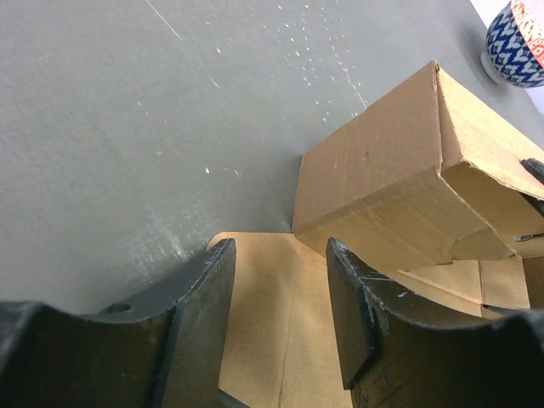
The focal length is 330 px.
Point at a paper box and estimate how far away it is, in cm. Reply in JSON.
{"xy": [418, 182], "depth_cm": 11.5}
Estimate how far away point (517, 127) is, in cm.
43.3
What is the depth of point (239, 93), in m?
0.190
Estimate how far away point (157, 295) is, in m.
0.084
